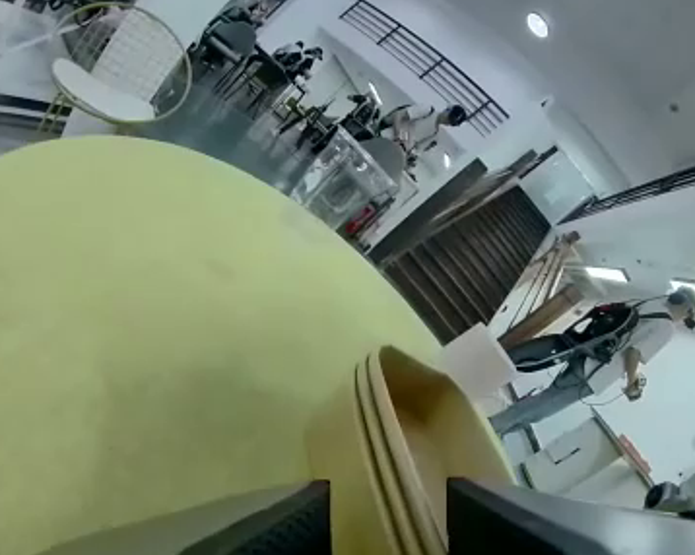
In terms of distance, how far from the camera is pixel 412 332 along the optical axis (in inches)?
16.41

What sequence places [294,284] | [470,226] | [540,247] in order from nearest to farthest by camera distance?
[294,284] < [470,226] < [540,247]

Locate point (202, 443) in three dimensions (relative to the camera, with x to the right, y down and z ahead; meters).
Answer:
(-0.059, 0.062, 0.100)

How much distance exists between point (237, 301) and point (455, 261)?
10.693 ft

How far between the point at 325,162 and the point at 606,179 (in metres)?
7.301

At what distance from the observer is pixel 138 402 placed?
9.4 centimetres

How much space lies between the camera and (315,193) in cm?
33.6

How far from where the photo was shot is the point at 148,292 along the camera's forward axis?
5.44 inches

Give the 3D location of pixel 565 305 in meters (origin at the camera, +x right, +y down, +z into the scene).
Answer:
(1.864, 0.173, 2.111)

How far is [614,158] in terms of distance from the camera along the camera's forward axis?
4.446 meters

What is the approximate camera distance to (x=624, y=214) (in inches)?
101.46

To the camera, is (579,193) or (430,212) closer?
(430,212)

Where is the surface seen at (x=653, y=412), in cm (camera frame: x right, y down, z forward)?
(256.9, 101.6, 150.5)

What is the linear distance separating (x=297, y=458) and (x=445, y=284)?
9.803 feet

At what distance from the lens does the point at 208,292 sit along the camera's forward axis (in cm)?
17.4

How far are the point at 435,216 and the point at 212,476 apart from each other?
102.76 inches

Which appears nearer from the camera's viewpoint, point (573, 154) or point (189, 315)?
point (189, 315)

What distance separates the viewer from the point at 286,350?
0.186 meters

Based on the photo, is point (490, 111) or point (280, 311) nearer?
point (280, 311)

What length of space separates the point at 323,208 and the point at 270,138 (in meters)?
3.552

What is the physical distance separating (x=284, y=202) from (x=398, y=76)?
266.70 inches

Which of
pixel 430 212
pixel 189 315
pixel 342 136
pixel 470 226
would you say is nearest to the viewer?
pixel 189 315

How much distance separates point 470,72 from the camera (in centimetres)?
538.4
